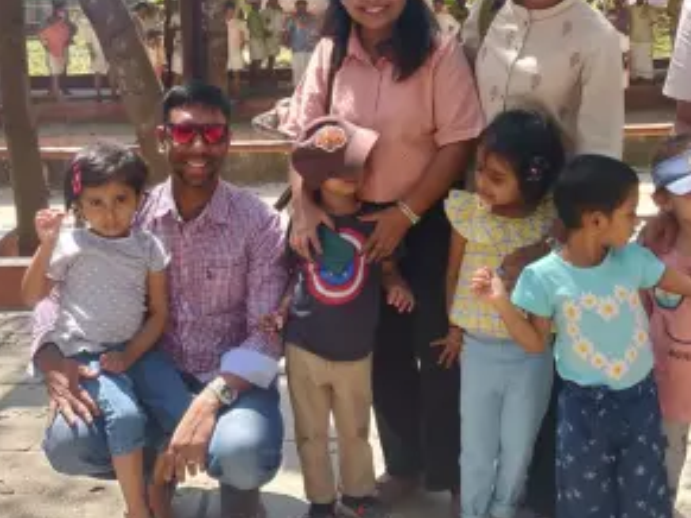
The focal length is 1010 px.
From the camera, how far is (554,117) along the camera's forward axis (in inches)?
98.9

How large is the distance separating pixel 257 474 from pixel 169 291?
1.86 ft

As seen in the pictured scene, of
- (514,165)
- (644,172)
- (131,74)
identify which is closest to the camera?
(514,165)

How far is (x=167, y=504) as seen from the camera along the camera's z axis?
2828mm

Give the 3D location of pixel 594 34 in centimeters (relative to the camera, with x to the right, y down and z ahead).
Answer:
(61, -55, 245)

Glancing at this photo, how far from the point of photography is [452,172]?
2610mm

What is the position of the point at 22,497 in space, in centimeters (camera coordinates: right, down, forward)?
(-100, 74, 316)

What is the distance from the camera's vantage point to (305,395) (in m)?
2.77

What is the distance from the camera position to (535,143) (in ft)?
7.88

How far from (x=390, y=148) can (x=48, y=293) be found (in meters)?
1.03

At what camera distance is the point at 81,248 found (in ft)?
8.91

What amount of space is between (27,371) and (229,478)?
1949mm

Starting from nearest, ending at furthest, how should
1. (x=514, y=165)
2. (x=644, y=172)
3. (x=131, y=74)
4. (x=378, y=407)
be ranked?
1. (x=514, y=165)
2. (x=378, y=407)
3. (x=131, y=74)
4. (x=644, y=172)

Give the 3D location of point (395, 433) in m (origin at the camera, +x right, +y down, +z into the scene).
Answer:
(0.14, 0.51, 2.99)

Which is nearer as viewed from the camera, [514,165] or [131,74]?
[514,165]

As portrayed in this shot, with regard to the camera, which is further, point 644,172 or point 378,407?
point 644,172

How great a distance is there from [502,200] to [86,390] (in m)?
1.19

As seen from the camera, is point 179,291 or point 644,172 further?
point 644,172

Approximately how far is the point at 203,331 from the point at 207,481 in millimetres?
625

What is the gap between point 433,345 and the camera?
2.80 metres

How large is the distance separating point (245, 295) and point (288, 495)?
0.71 metres

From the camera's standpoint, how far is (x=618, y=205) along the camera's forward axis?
226 centimetres

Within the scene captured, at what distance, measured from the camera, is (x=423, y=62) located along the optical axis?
257 cm
